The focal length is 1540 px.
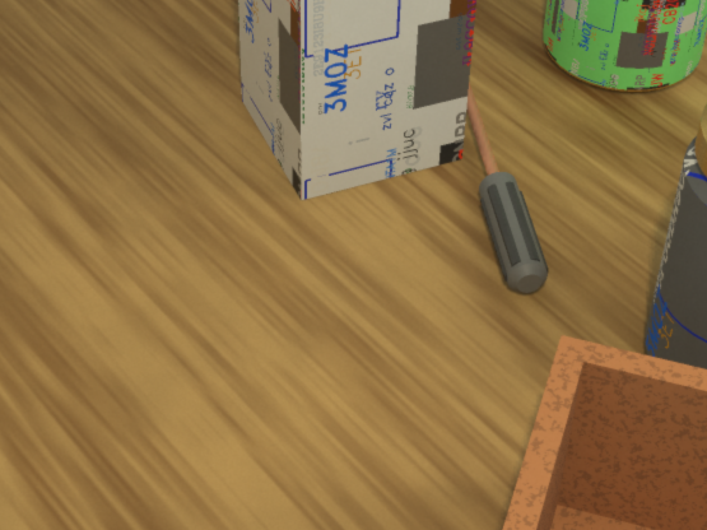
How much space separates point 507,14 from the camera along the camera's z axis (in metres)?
0.737

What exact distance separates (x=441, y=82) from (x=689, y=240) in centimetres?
14.7

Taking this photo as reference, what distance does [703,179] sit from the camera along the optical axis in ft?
1.659

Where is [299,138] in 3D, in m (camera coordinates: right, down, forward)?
(-0.021, -0.050, 0.615)

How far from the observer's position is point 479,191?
632mm

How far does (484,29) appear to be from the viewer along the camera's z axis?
728mm

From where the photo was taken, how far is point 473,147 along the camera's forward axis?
0.665m

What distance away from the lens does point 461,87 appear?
2.065 feet

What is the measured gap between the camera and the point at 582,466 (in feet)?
1.660

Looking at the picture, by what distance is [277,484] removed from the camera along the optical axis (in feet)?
1.743

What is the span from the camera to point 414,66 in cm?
61.2

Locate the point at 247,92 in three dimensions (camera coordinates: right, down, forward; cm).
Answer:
(-4.5, -7.4, 67.0)

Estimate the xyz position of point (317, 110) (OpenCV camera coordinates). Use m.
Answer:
(-0.014, -0.061, 0.607)
